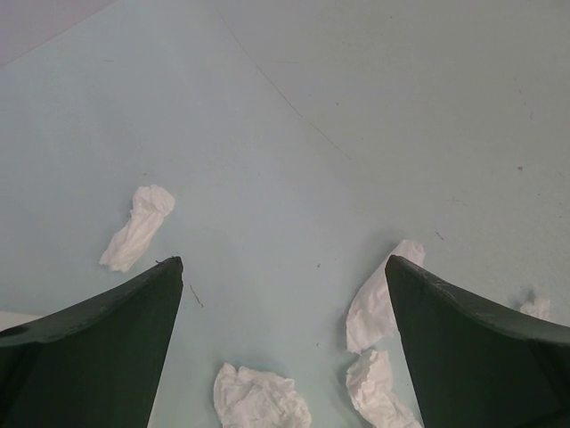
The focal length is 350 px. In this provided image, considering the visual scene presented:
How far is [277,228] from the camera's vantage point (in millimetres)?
344

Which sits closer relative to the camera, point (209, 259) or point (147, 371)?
point (147, 371)

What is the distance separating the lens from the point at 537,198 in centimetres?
32.2

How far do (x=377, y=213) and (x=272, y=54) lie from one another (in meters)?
0.217

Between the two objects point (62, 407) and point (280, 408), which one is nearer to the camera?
point (62, 407)

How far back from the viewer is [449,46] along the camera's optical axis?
37.0cm

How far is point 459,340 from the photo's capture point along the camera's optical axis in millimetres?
90

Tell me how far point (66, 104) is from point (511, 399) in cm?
48.6

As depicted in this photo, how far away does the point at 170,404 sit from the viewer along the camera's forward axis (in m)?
0.315

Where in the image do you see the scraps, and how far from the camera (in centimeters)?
(260, 397), 30.5 centimeters

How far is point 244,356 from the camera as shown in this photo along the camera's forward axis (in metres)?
0.318

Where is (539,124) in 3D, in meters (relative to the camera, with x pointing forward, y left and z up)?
(0.338, -0.251, 0.095)

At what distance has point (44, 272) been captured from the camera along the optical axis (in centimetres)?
36.0

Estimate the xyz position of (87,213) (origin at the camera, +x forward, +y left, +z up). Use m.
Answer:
(0.370, 0.214, 0.007)

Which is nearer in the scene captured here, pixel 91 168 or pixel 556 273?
pixel 556 273

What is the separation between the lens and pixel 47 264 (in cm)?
36.2

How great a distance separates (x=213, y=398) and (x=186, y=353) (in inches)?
1.84

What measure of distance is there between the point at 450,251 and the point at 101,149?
15.07 inches
